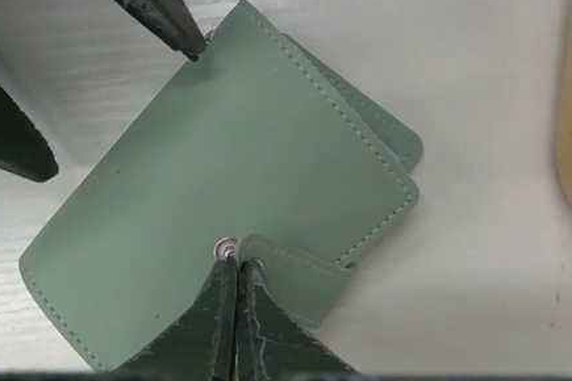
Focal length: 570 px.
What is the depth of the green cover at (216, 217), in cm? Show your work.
Actual size ≈ 8.1 cm
Opposite edges: (121, 136), (327, 313)
Size in the image = sqrt((327 - 121)^2 + (313 - 136)^2) = 272 px
Depth = focal length * actual size / size in the image = 570 * 8.1 / 272 = 17.0 cm
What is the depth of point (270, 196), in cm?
16.1
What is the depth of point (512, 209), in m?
0.181
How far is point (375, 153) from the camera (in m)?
0.159
